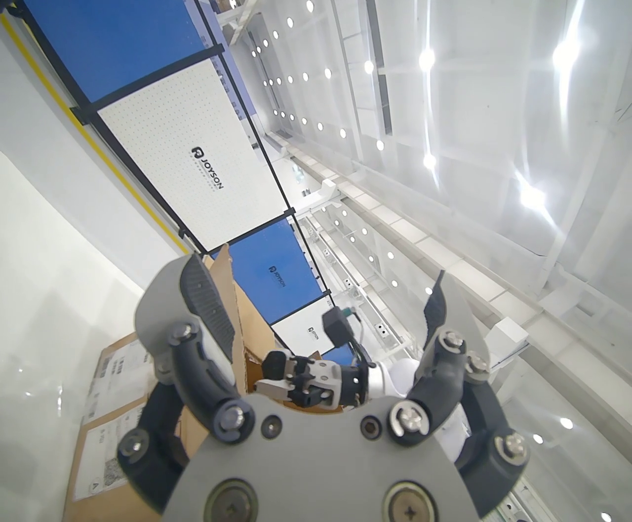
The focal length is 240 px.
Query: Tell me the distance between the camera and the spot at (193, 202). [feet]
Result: 7ft.
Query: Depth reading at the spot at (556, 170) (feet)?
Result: The spot at (556, 170) sits about 11ft away.
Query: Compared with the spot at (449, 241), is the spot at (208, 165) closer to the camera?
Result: Yes.
